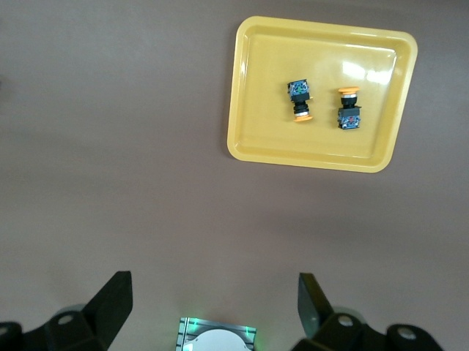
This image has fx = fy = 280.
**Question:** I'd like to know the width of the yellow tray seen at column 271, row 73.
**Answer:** 33.3 cm

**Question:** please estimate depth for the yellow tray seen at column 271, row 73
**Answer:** 55.1 cm

